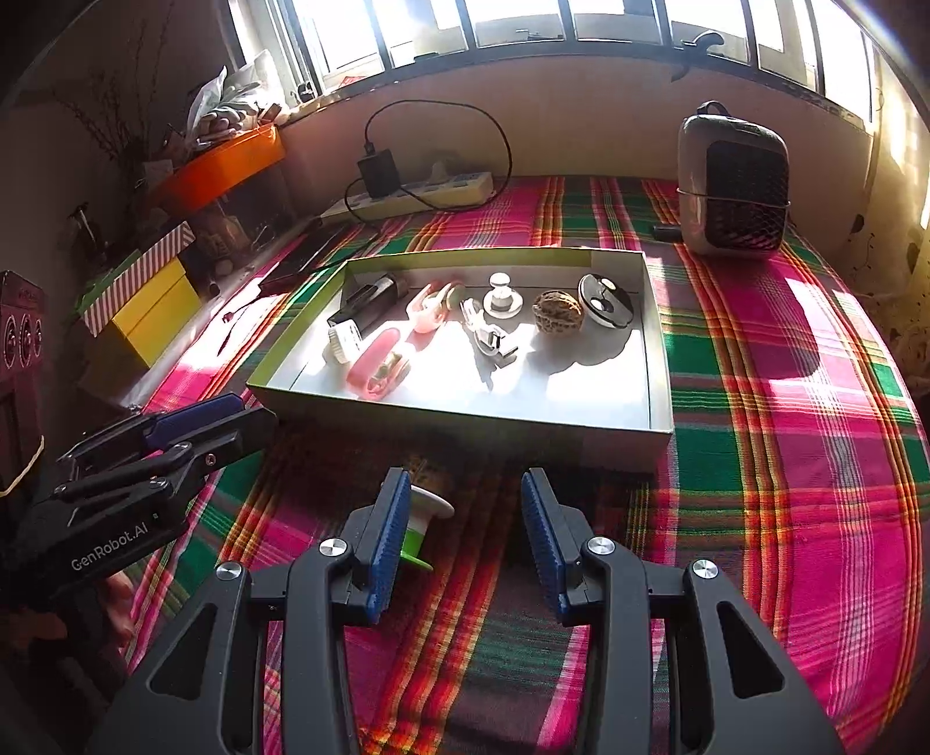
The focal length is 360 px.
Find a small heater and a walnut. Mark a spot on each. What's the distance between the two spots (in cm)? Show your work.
Small heater: at (734, 186), depth ≈ 19.2 cm
Walnut: at (558, 312), depth ≈ 20.4 cm
Gap in the image plane ≈ 20.5 cm
Depth gap = 20.4 - 19.2 = 1.2 cm
Straight-line distance = √(gap in the image plane² + depth gap²) = √(20.5² + 1.2²) = 20.5 cm
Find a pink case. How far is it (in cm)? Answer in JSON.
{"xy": [378, 363], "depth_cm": 20.7}
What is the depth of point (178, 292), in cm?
39.7
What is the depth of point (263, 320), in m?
0.336
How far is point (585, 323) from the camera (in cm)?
22.3
